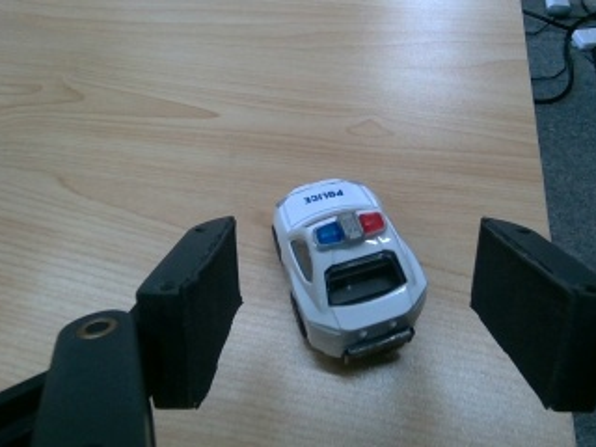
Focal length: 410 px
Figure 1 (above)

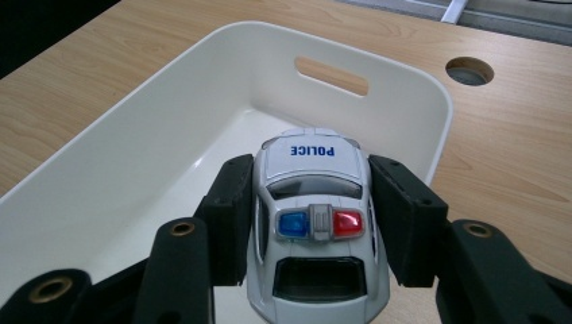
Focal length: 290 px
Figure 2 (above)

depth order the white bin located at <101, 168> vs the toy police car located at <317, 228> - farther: the white bin
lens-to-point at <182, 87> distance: 24.6cm
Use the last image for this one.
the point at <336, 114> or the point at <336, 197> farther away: the point at <336, 114>
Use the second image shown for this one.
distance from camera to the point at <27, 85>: 38.4cm
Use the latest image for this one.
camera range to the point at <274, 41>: 25.5cm
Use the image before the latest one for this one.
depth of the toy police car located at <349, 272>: 11.9cm
